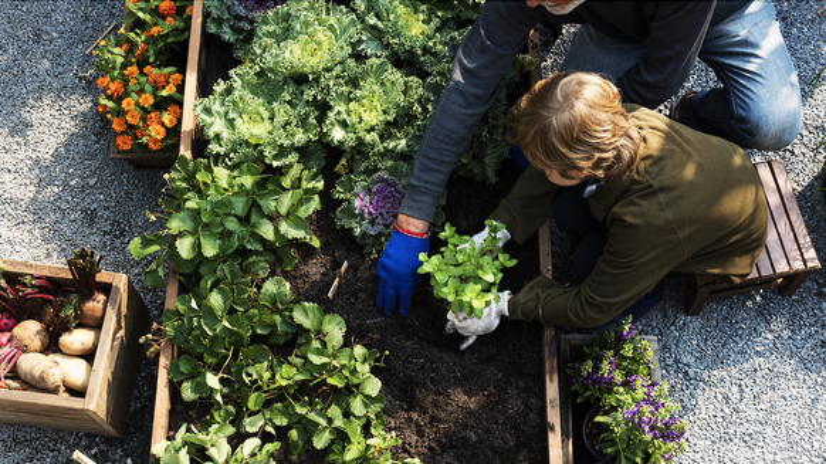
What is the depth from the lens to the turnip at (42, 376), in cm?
216.4
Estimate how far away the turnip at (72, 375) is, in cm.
223.1
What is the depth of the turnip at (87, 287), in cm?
225.8
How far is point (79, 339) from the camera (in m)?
2.293
